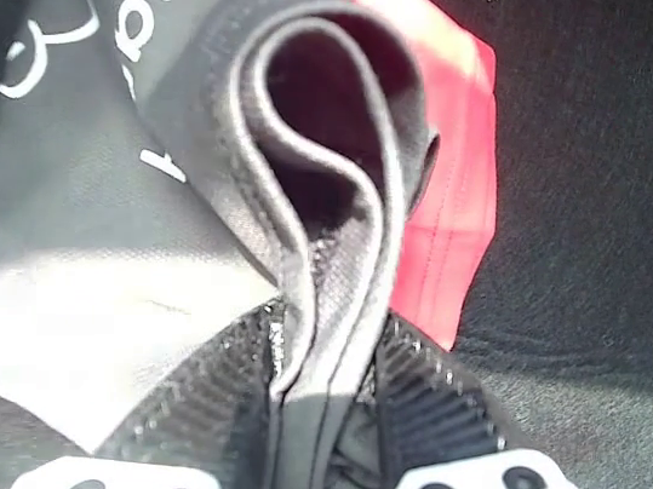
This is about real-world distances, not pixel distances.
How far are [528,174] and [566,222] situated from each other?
0.030m

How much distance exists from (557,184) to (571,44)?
2.46 inches

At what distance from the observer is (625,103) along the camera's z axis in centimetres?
24.9

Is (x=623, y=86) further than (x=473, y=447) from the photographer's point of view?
Yes

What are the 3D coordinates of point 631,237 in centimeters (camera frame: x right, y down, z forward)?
(14.7, -0.3, 26.3)

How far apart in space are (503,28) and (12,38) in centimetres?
19.3

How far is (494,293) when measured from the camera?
256 mm

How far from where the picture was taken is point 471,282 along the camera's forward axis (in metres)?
0.252

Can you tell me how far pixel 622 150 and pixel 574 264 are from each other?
0.189 feet

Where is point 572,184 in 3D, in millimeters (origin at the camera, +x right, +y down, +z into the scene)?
(114, -28, 252)

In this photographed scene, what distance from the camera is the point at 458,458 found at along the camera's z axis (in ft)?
0.272

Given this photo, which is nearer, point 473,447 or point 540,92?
point 473,447

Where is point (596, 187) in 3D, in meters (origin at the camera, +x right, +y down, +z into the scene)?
(0.126, -0.027, 0.254)

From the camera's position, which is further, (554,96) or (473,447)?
(554,96)

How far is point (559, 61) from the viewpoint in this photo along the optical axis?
0.786 ft

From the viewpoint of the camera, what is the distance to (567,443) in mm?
277

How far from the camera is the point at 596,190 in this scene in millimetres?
255

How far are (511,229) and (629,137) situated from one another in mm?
71

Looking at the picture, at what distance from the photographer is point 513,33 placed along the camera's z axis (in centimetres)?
23.3

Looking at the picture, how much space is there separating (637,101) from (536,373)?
137 millimetres

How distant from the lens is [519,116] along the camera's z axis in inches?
9.48
